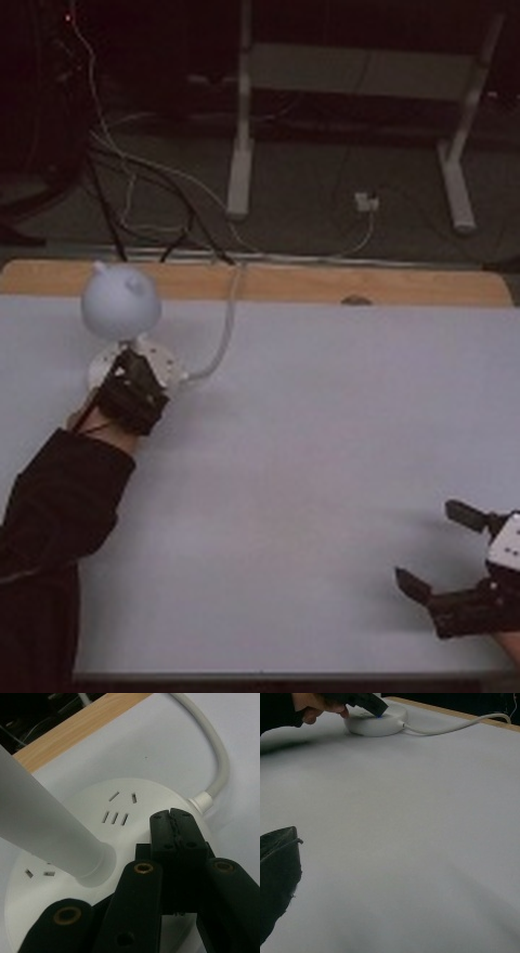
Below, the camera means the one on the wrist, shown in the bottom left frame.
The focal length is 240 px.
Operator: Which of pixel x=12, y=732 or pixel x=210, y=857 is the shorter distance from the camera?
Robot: Pretty sure it's pixel x=210, y=857.
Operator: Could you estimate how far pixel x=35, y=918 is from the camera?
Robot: It's about 11.2 cm away.
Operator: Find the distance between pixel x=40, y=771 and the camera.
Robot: 24.1 cm from the camera.
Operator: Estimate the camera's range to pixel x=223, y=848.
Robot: About 13.1 cm from the camera.
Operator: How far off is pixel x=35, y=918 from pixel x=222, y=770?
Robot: Close to 14.0 cm.
